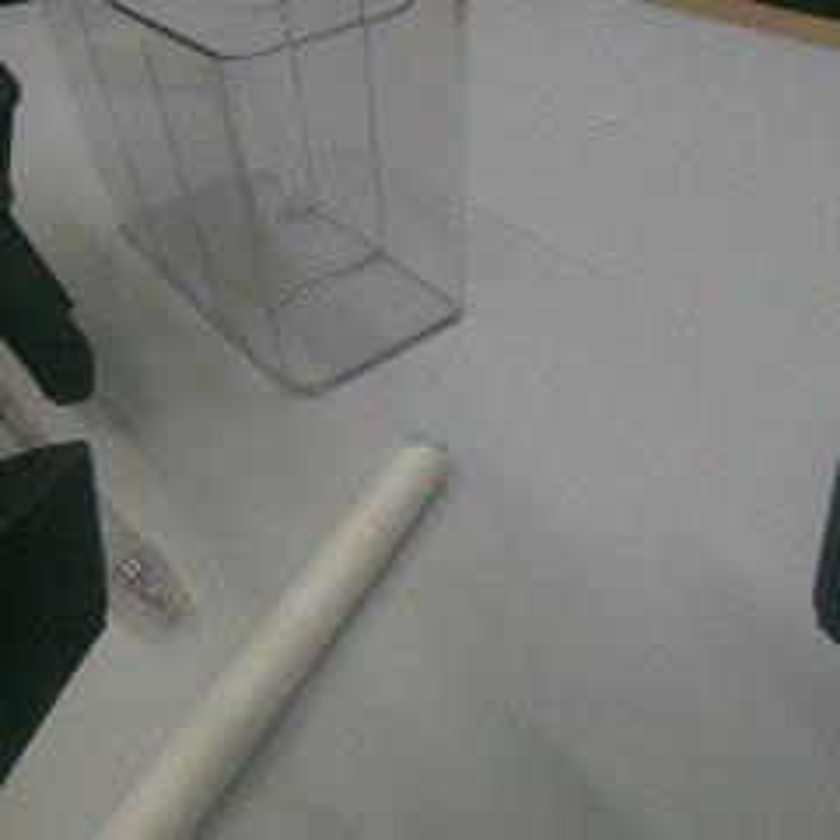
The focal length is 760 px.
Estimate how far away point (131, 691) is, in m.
0.143
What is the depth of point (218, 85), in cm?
14.4
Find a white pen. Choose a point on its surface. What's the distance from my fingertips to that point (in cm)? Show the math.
Where the fingertips would meet: at (438, 464), depth ≈ 11.2 cm
White pen: at (281, 631), depth ≈ 13.9 cm
Ahead = object depth - fingertip depth = 13.9 - 11.2 = 2.7 cm
Right of the fingertips ≈ -2.6 cm
Down from the fingertips ≈ 3.2 cm
Total distance = √(ahead² + right² + down²) = √(2.7² + (-2.6)² + 3.2²) = 4.9 cm
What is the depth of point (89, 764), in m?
0.134
